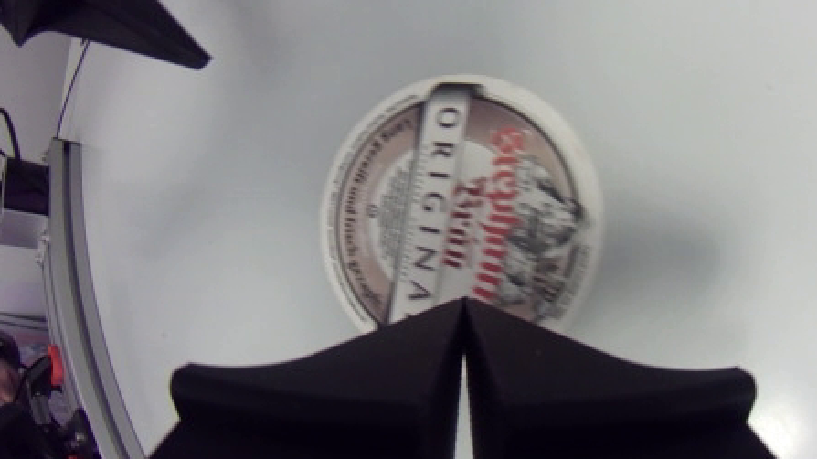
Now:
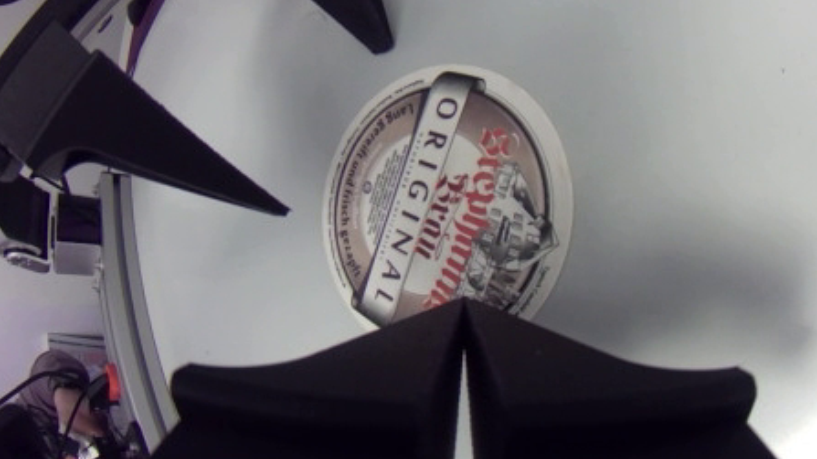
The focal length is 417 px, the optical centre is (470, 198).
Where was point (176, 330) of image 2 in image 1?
[126, 314]
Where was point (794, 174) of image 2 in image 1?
[782, 189]
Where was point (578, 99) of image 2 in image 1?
[598, 105]
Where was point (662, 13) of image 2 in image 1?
[678, 37]
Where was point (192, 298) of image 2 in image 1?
[148, 281]
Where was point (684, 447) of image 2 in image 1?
on the gripper
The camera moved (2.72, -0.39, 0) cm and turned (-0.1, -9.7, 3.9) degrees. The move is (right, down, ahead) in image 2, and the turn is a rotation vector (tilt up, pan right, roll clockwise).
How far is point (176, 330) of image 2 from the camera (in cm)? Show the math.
In image 1: (126, 314)
Lens distortion: too large to triangulate
Estimated depth ~ 24.9 cm
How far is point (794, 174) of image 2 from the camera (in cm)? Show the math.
In image 1: (782, 189)
Lens distortion: too large to triangulate
Estimated depth ~ 8.4 cm
